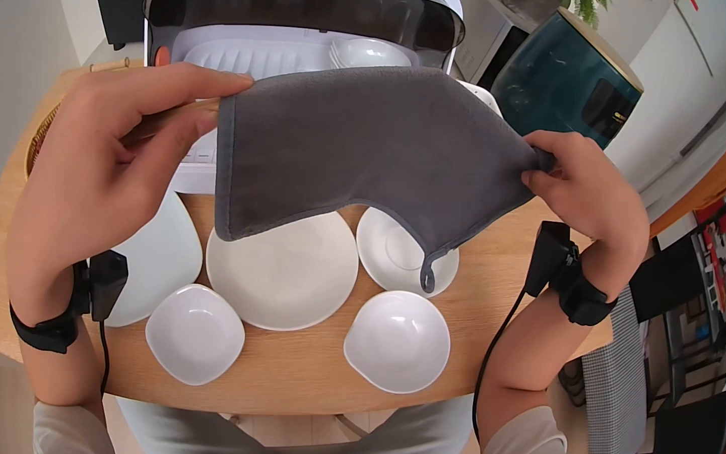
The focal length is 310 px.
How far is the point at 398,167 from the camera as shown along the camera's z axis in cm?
26.0

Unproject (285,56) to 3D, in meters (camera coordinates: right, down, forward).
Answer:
(-0.122, -0.283, 0.446)

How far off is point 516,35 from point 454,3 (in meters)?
0.480

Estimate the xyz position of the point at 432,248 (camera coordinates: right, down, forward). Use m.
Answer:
(0.076, 0.023, 0.333)

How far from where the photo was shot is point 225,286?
309 mm

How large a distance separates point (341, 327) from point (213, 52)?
0.471 metres

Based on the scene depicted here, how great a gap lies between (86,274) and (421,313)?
319mm

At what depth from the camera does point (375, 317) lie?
31.4 cm

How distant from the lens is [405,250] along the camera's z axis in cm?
41.1

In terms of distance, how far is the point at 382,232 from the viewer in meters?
0.404

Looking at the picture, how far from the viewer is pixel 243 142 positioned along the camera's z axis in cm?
15.0

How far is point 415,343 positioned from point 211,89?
11.81 inches

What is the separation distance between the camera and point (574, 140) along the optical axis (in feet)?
0.624

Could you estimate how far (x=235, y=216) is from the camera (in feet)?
0.593

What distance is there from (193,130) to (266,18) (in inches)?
17.97

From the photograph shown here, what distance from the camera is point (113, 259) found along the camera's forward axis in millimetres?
163

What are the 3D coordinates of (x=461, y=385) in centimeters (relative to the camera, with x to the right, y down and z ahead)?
(12.7, 19.7, 33.7)
